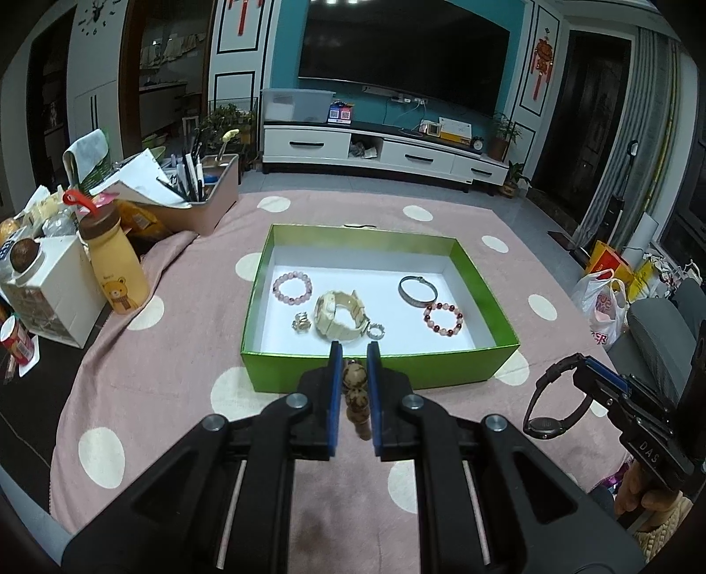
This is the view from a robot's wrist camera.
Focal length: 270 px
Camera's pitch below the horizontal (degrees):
43
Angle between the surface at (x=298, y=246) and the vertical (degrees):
2
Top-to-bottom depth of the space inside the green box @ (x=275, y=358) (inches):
2.8
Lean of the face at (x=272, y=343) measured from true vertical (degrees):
89
